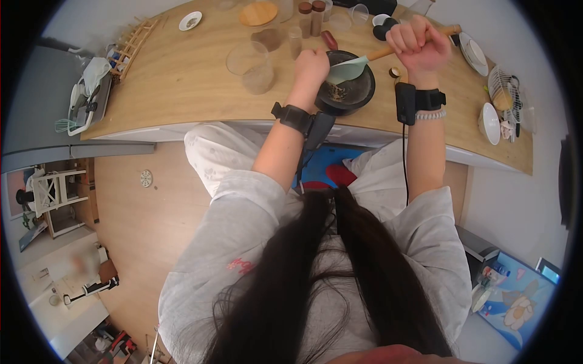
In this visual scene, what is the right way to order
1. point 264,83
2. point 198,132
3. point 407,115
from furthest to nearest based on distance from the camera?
1. point 198,132
2. point 264,83
3. point 407,115

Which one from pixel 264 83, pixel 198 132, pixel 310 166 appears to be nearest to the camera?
pixel 264 83

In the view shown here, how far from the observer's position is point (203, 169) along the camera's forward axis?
0.428 m

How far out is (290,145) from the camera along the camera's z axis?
30.4cm

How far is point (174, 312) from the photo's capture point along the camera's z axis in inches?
5.10

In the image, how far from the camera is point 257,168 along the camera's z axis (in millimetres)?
313

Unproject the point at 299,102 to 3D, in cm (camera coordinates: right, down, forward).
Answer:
(1.9, -13.3, 28.8)

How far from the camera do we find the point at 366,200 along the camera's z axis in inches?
18.43

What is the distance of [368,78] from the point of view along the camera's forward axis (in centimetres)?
31.9

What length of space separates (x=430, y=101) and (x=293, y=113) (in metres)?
0.231

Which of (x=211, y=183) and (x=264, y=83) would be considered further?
(x=211, y=183)

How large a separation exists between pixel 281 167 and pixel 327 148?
2.455 ft

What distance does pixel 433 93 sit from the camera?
0.668 ft

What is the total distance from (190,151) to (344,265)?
43.2 cm

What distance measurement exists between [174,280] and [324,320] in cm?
17.3

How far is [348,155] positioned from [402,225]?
2.659 ft

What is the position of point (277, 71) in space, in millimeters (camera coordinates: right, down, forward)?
(-25, -275, 403)

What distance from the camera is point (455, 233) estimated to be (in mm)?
192

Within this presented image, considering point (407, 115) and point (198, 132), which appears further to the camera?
point (198, 132)

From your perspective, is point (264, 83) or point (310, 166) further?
point (310, 166)

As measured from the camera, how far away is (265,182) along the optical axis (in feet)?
0.982

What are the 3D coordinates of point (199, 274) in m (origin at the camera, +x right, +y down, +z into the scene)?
(-0.099, 0.101, 0.174)

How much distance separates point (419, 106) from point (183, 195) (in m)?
1.750
